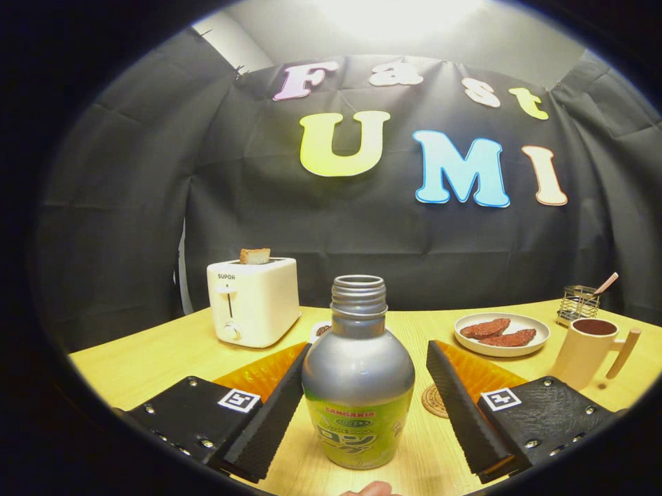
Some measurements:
Question: What distance separates the round cork coaster located at [434, 402] from the plate located at [501, 348]? Answer in a sentence.
Answer: A straight line from the round cork coaster located at [434, 402] to the plate located at [501, 348] would be 15.9cm long.

Question: What depth would a depth sensor at the camera report for the point at [369, 262]? Answer in a sentence.
Answer: The estimated depth of the point at [369, 262] from the camera is 66.8cm.

Question: How far back from the lens is the white toaster located at [253, 299]? Answer in a sentence.
Answer: Relative to the camera, the white toaster located at [253, 299] sits at a depth of 36.2cm.

Question: How far off is the round cork coaster located at [434, 402] from whoever took this picture? Answer in a sentence.
Answer: The z-distance from the camera to the round cork coaster located at [434, 402] is 18.3cm.

